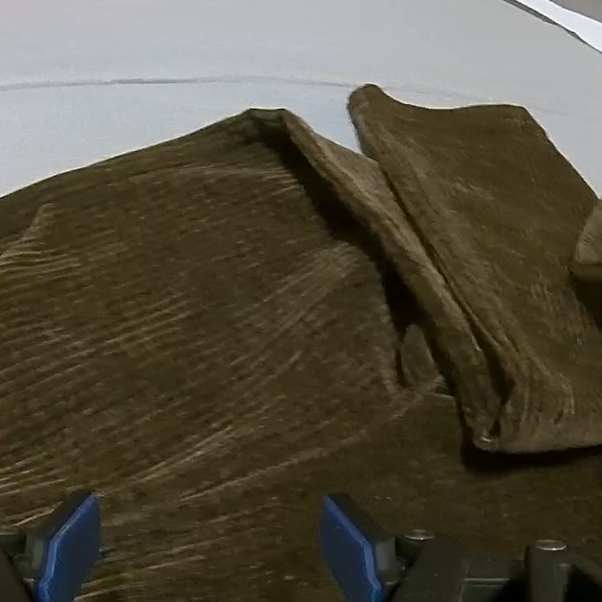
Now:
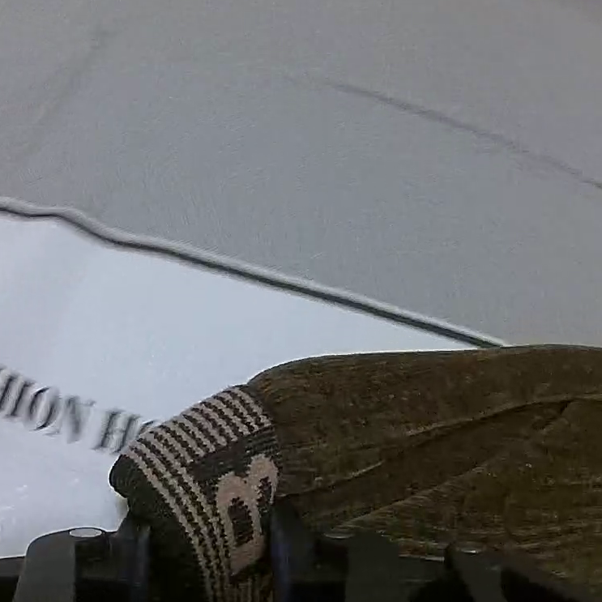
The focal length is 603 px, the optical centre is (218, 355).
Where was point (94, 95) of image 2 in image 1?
out of view
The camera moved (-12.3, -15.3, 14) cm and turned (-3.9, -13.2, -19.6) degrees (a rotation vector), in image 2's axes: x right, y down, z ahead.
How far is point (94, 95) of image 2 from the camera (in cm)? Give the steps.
Same point in image 1: out of view, so can't triangulate
Depth by eye ≈ 29.1 cm
